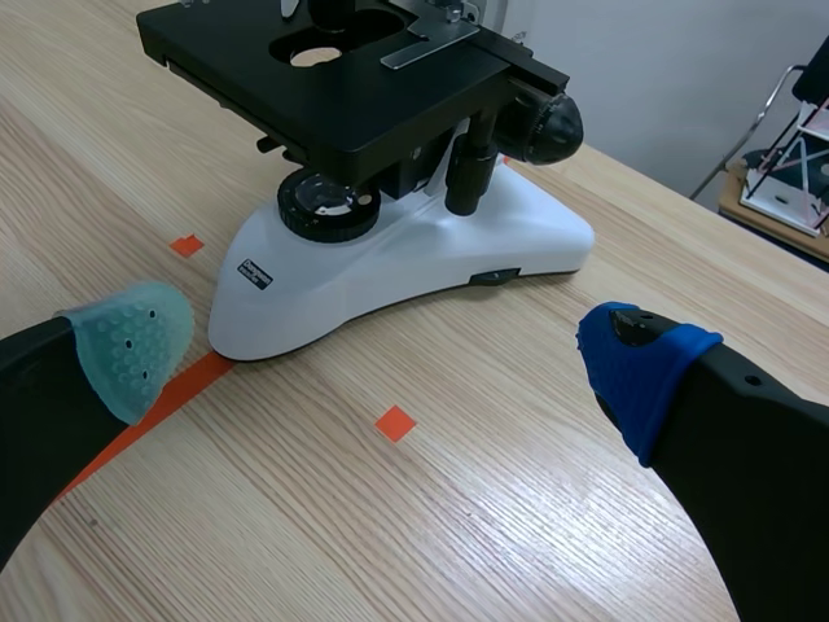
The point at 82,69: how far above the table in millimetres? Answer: approximately 0 millimetres
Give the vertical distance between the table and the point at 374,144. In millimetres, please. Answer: approximately 184 millimetres
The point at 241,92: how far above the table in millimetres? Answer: approximately 183 millimetres
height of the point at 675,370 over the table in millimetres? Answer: approximately 235 millimetres
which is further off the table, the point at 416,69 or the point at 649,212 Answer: the point at 416,69
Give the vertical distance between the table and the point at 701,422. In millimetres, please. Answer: approximately 234 millimetres
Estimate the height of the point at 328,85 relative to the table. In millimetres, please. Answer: approximately 186 millimetres
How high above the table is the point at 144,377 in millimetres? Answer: approximately 209 millimetres
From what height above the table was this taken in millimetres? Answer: approximately 304 millimetres
